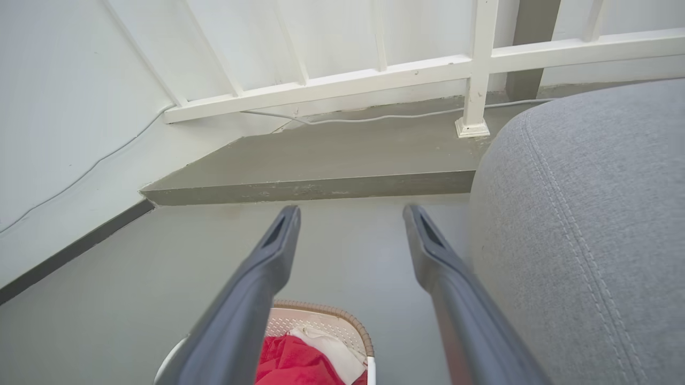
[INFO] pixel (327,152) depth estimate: 764 millimetres.
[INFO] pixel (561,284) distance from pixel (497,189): 130 millimetres.
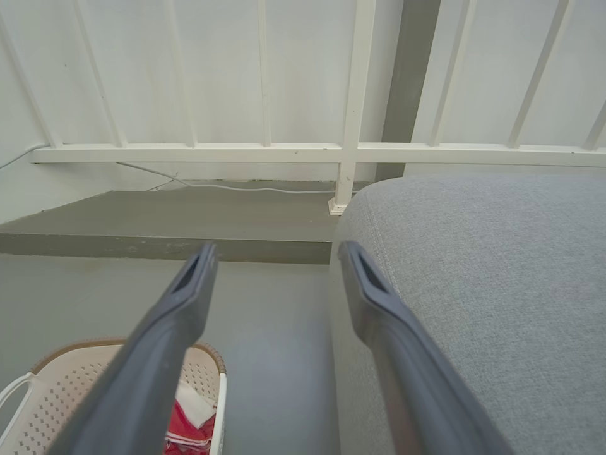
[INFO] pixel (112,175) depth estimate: 957 millimetres.
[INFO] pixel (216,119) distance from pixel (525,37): 773 millimetres.
